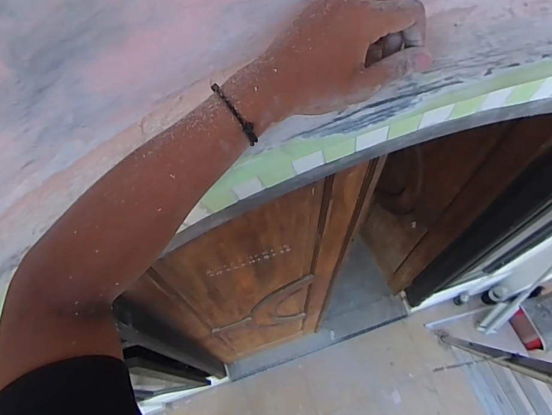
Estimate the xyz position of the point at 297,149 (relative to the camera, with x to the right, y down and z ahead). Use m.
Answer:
(0.020, -0.053, 0.333)

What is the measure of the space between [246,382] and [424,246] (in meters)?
1.45

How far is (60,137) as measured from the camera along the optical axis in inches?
13.83

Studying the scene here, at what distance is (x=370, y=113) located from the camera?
32.6cm

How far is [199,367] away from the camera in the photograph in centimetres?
189.2

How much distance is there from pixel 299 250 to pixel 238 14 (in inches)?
34.40

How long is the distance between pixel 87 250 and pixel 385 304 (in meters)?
2.70

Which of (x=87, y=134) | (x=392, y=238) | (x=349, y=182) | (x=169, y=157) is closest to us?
(x=169, y=157)

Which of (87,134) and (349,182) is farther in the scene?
(349,182)

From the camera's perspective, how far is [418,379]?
2.51 m

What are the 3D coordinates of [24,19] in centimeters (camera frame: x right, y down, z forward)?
(-17.5, -13.1, 25.7)

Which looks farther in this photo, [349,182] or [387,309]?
[387,309]

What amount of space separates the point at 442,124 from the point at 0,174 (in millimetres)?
577

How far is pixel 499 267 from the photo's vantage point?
2.40 metres

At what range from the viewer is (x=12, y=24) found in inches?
10.11

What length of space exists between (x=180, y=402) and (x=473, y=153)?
2.20 meters

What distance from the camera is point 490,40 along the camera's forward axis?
1.100 feet

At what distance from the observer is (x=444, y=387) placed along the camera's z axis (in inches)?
96.07

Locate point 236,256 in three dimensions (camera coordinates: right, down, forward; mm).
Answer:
(-109, 133, 1007)

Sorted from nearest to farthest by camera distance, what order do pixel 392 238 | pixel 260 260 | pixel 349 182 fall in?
1. pixel 349 182
2. pixel 260 260
3. pixel 392 238

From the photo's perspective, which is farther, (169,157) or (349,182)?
(349,182)

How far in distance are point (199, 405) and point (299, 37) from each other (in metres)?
2.56

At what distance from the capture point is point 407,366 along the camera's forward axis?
2555mm
